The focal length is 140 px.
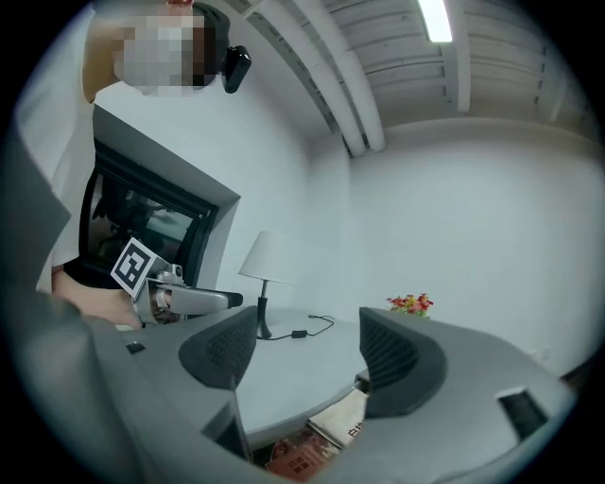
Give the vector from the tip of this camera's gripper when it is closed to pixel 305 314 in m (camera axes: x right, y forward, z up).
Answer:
(0.019, 0.764, -0.440)

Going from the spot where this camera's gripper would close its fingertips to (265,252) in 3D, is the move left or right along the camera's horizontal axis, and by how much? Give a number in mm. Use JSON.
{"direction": "left", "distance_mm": 121}

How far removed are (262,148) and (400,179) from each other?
1201 mm

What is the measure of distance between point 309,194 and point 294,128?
774 millimetres

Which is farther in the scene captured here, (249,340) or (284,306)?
(284,306)

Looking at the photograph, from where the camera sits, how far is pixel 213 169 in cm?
61.8

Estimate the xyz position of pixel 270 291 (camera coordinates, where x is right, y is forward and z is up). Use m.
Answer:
(-0.222, 0.908, -0.351)

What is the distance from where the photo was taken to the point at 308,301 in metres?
0.983

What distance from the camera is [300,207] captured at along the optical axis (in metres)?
1.242

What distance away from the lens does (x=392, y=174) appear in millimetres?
1156

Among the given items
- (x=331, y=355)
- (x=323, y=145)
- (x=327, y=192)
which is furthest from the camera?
(x=323, y=145)

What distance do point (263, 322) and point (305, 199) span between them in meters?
1.121

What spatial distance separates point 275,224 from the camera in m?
0.974

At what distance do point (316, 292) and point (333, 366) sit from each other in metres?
0.698

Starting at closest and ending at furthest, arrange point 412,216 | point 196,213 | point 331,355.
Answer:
point 331,355
point 196,213
point 412,216

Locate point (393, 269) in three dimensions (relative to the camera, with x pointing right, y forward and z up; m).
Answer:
(0.659, 0.936, -0.226)

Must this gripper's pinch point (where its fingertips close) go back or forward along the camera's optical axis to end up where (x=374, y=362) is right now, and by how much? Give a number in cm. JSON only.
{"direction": "back", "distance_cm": 4.0}

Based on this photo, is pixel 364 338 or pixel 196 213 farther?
pixel 196 213

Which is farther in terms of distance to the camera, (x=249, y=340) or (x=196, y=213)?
(x=196, y=213)

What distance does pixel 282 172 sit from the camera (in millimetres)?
1079

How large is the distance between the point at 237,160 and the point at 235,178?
0.123 m

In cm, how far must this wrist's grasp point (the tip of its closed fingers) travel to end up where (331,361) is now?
34.9

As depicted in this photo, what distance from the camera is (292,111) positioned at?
122.0 centimetres

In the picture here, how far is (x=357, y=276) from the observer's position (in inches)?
42.02

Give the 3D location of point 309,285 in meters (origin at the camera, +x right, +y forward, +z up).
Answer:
(0.041, 1.022, -0.346)

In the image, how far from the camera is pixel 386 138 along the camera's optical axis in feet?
4.277

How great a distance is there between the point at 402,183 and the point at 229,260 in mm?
1451
